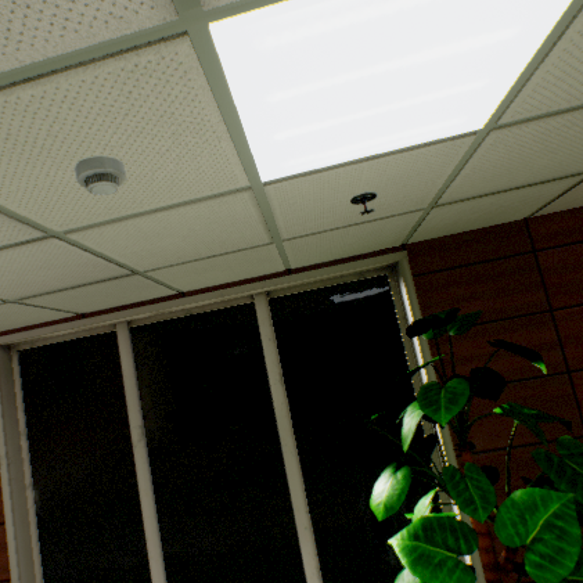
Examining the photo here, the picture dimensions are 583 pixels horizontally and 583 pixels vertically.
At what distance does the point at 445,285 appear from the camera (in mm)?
3897

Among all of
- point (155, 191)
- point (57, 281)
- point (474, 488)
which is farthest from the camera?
point (57, 281)

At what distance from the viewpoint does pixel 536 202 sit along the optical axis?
3.46 m

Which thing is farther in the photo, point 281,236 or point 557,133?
point 281,236

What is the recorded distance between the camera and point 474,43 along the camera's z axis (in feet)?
4.52

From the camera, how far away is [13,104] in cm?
114

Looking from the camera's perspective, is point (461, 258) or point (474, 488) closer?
point (474, 488)

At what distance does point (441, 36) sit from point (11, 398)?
458 centimetres

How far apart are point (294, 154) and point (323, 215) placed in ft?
2.88

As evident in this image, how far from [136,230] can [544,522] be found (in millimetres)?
2413

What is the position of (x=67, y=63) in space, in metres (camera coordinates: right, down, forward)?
(-0.56, -0.56, 1.06)

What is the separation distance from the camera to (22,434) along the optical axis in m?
4.09

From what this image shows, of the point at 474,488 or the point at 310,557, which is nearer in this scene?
the point at 474,488

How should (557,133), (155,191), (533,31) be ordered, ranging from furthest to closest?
(557,133), (155,191), (533,31)

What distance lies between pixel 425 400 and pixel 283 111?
175 cm

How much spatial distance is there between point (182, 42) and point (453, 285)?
10.8 ft

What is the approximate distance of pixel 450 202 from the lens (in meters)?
3.01

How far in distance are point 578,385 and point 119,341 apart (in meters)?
3.94

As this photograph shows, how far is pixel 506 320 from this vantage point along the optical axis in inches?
151

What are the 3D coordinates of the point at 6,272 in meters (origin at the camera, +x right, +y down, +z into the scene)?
(-1.66, -0.11, 2.42)

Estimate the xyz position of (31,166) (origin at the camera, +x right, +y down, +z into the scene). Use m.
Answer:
(-0.89, -0.42, 1.44)

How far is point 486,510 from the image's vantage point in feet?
7.75

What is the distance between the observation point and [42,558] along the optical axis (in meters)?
3.92
